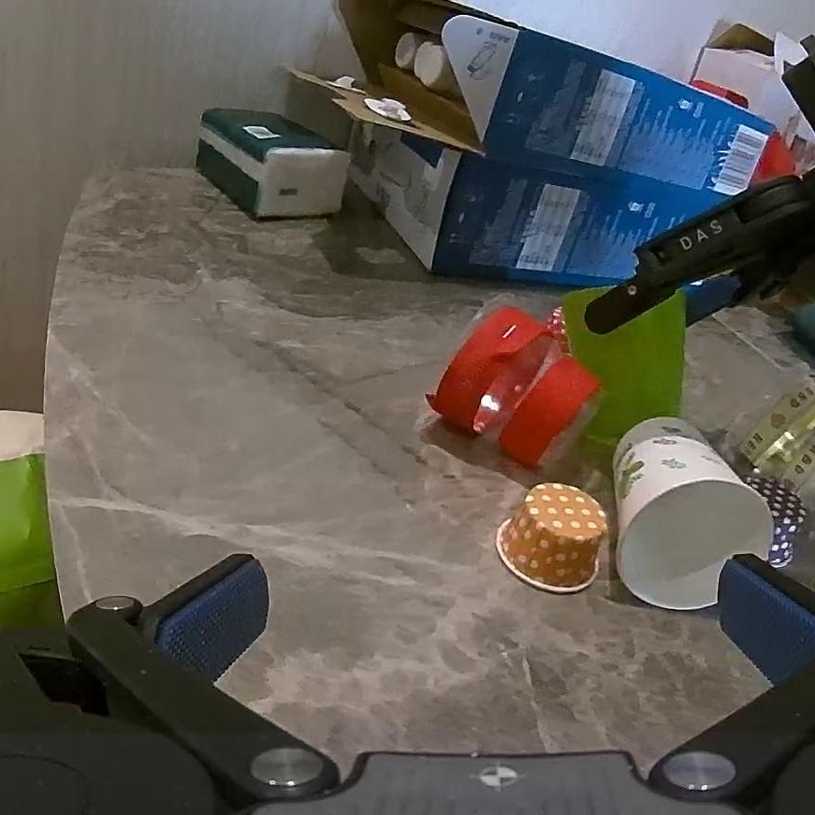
Is the orange dotted cup at pixel (550, 541) narrow enough for the jaws at an opening of 10 cm?
A. No B. Yes
Answer: B.
Which horizontal direction does the orange dotted cup at pixel (550, 541) take toward the white paper cup at pixel (686, 512) in this image, right or left?
A. right B. left
Answer: A.
camera frame: the location of the green cup at pixel (639, 359) relative to the orange dotted cup at pixel (550, 541), as left/right, up/down, forward/back distances?
A. right 5.1 cm; down 7.9 cm; forward 6.4 cm B. right 5.1 cm; up 7.9 cm; forward 6.4 cm C. left 5.1 cm; down 7.9 cm; forward 6.4 cm D. left 5.1 cm; up 7.9 cm; forward 6.4 cm
Answer: B.
Which way does the white paper cup at pixel (686, 512) have to go in the picture to reach the green cup at pixel (639, 359)? Up or down?
A. up B. down
Answer: A.
